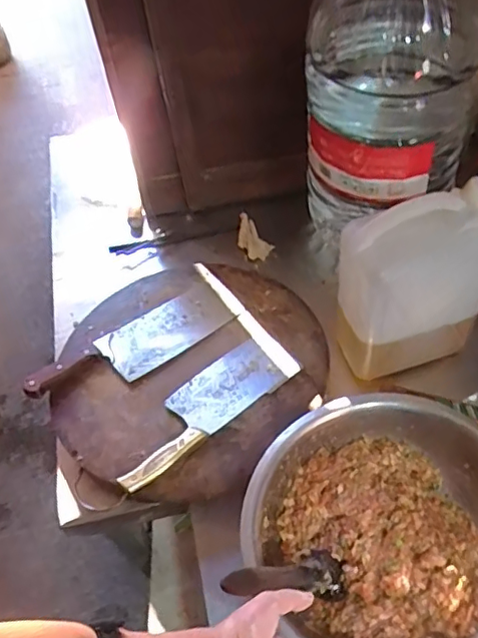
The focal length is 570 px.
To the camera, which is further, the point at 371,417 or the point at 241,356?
the point at 241,356

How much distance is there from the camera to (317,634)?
2.036 feet

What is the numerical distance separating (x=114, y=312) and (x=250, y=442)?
32.2 centimetres

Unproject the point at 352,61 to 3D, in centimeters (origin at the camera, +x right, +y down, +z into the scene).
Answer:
(17.2, -37.9, 87.5)

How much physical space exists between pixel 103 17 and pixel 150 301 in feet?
1.481

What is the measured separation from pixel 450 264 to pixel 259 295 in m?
0.318

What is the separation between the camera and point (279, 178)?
112.6 cm

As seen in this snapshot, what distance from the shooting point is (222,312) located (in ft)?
2.958

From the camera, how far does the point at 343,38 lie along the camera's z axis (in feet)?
2.783

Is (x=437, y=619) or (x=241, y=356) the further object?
(x=241, y=356)

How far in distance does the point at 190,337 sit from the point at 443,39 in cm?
52.5

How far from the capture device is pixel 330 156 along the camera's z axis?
2.954 feet

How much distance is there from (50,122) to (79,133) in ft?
4.034

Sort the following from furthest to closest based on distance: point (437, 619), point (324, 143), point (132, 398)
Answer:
point (324, 143) → point (132, 398) → point (437, 619)

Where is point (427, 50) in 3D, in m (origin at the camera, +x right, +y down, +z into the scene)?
(0.247, -0.346, 0.756)

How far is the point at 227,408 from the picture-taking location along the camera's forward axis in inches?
30.40

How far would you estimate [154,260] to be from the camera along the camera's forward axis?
1.088 metres

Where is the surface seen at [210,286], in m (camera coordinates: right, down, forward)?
(-0.043, -0.049, 0.950)

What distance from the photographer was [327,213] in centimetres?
109.0

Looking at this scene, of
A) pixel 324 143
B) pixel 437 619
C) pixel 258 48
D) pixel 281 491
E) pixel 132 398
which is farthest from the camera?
pixel 258 48

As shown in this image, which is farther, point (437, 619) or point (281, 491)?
point (281, 491)

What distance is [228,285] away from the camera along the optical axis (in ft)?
3.120

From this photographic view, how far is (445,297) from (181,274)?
1.421 feet
